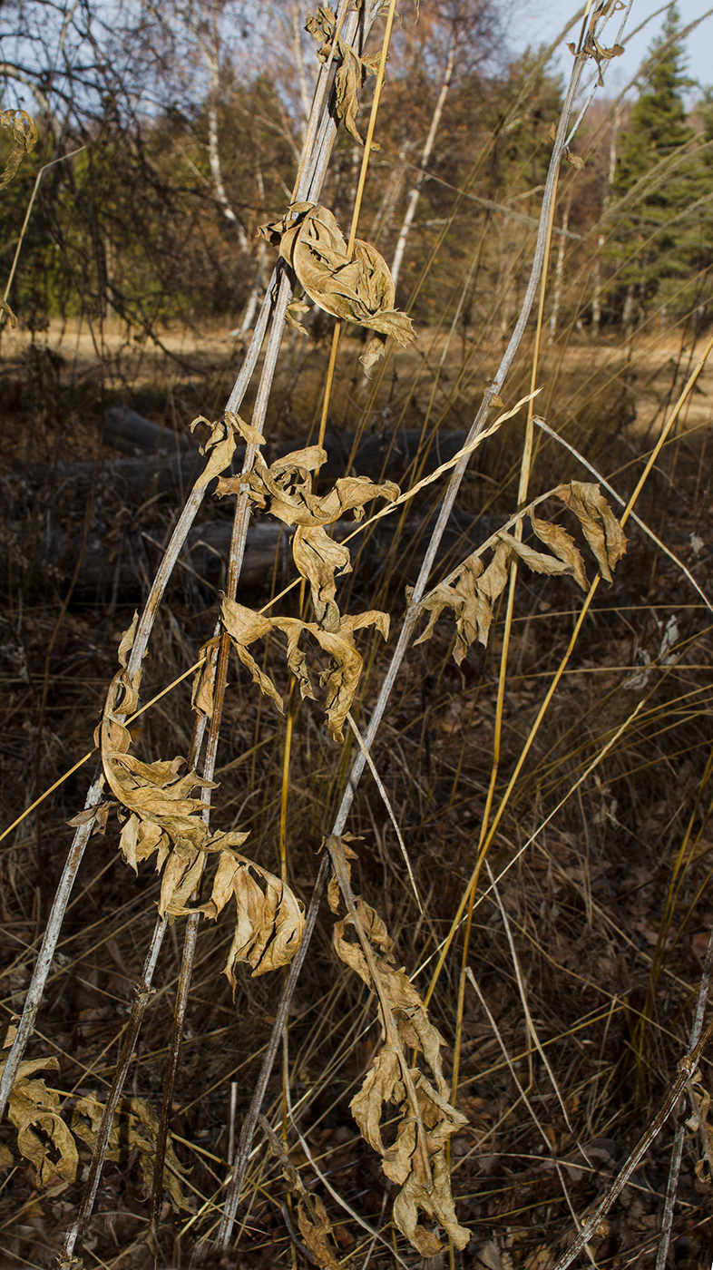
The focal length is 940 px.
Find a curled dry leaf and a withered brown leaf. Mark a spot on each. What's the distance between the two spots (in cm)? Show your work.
Curled dry leaf: pixel (398, 1073), depth ≈ 53.4 cm
Withered brown leaf: pixel (256, 914), depth ≈ 49.4 cm
Gap in the image plane ≈ 12.8 cm
Depth gap = 53.4 - 49.4 = 4.0 cm
Straight-line distance = √(gap in the image plane² + depth gap²) = √(12.8² + 4.0²) = 13.4 cm
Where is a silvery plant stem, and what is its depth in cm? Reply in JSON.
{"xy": [392, 669], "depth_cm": 58.1}
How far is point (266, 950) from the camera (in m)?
0.503
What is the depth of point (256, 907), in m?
0.494
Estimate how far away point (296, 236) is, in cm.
46.4
